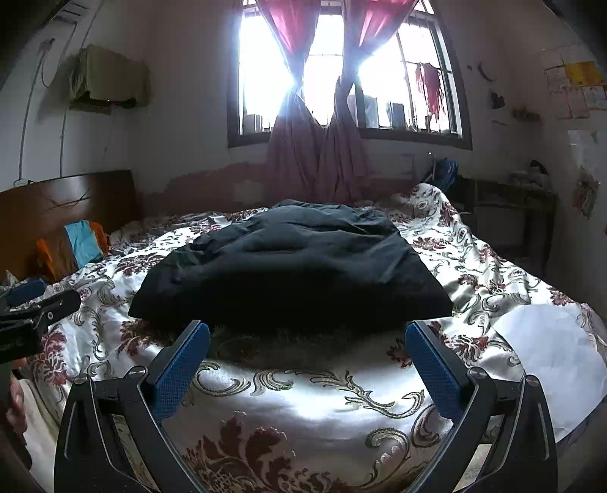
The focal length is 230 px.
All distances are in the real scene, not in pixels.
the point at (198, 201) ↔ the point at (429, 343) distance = 1.682 m
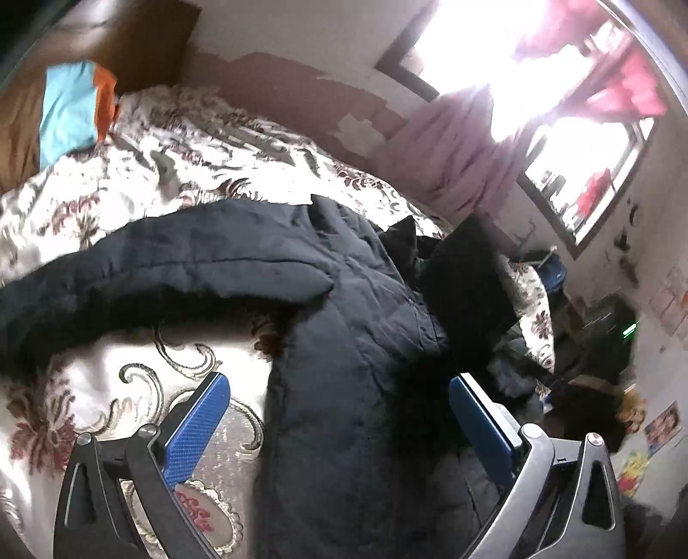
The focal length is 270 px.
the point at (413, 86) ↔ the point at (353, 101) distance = 0.274 m
